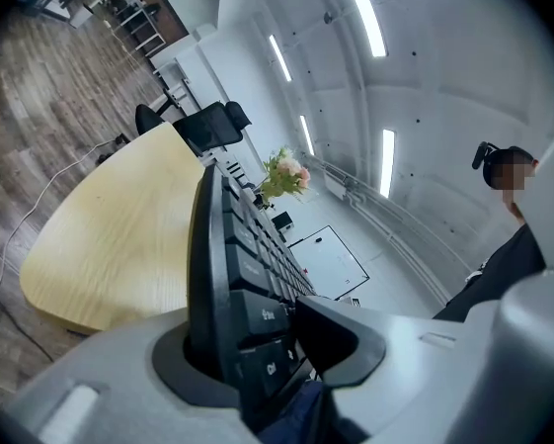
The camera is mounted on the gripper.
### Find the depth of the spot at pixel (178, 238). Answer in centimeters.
approximately 21.4 cm

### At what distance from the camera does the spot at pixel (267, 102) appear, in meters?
approximately 4.164 m

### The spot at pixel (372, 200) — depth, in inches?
approximately 133.3 in

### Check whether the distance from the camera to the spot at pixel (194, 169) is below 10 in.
no

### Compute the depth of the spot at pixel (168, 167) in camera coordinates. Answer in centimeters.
approximately 28.7 cm

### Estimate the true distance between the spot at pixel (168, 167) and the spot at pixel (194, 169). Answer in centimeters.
approximately 16.9 cm

